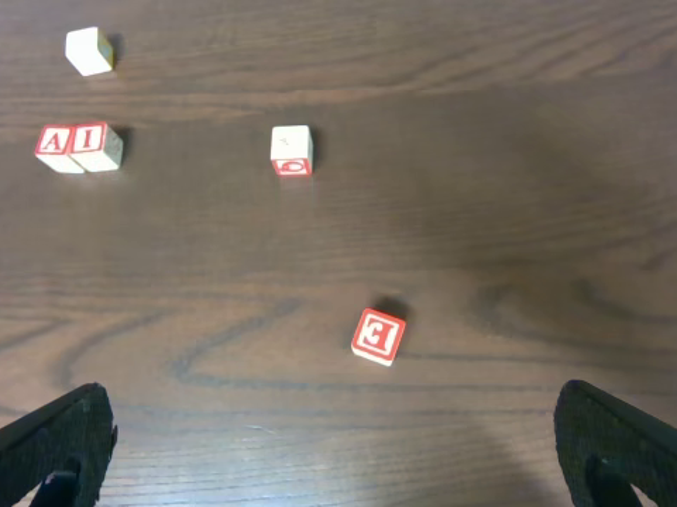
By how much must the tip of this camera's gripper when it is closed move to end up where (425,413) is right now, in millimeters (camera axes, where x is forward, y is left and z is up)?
(229, -64, -78)

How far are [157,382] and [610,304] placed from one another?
34.2 cm

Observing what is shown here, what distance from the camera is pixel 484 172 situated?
38.1cm

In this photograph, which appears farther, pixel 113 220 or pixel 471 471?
pixel 113 220

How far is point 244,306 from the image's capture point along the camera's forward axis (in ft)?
1.176

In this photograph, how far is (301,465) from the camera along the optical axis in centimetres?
31.9

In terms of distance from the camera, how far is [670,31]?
0.412 m

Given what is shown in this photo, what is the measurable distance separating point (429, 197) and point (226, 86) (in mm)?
219

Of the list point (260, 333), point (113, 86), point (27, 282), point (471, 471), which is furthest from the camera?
point (113, 86)

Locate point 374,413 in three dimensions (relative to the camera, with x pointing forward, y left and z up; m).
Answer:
(0.326, -0.025, -0.114)

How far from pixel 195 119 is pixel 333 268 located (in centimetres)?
19.6

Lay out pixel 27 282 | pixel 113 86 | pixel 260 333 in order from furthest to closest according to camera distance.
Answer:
1. pixel 113 86
2. pixel 27 282
3. pixel 260 333

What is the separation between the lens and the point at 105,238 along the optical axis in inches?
15.23

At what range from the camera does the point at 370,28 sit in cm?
43.9

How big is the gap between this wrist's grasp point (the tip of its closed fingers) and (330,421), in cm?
24.7

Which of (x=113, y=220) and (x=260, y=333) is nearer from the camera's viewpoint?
(x=260, y=333)

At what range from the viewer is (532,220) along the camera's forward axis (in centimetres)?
36.4

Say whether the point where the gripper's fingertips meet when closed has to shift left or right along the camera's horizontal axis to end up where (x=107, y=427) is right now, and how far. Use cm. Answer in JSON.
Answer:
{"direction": "left", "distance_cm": 4.7}

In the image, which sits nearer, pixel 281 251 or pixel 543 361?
pixel 543 361

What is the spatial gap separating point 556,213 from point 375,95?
0.185 meters

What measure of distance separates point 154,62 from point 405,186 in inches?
11.04

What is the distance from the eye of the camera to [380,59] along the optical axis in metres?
0.426

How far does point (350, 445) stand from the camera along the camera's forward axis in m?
0.320

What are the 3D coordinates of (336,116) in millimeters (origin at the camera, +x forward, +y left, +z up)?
(410, 2, 123)

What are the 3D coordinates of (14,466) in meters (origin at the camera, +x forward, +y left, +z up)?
(0.069, 0.050, -0.033)

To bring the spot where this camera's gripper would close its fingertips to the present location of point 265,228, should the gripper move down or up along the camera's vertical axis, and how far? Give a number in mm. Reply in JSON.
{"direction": "up", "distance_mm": 55}

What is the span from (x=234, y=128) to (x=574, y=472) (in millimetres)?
387
